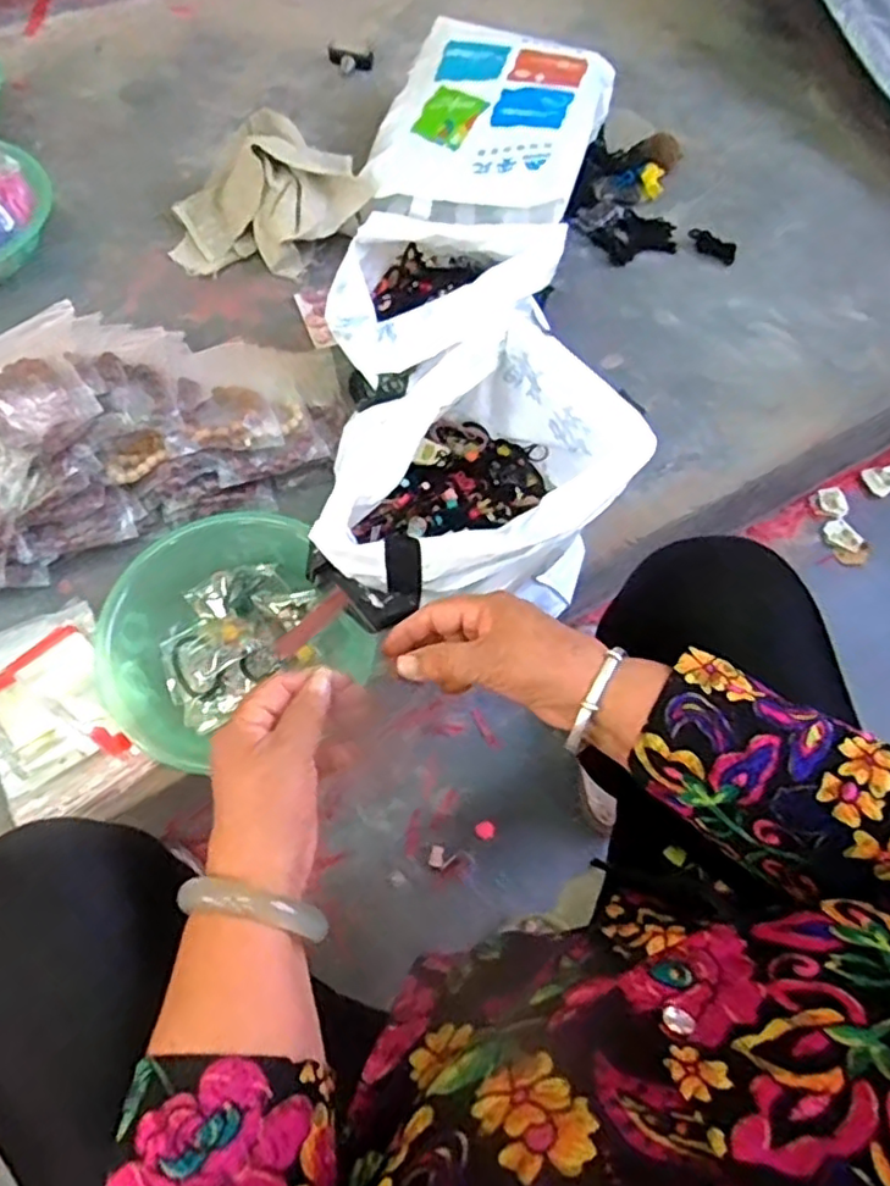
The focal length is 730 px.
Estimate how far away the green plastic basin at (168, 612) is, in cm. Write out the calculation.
Endpoints: (95, 681), (309, 559)
Physical size ~ 22.9 cm
Size in pixels = sqrt((309 - 95)**2 + (681 - 559)**2) = 246 px
Depth = focal length * physical size / size in pixels = 730 * 22.9 / 246 = 68.0 cm
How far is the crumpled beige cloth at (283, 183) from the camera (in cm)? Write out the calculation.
Endpoints: (304, 138), (188, 273)
Physical size ~ 22.3 cm
Size in pixels = sqrt((304 - 188)**2 + (273 - 138)**2) = 178 px
Depth = focal length * physical size / size in pixels = 730 * 22.3 / 178 = 91.5 cm
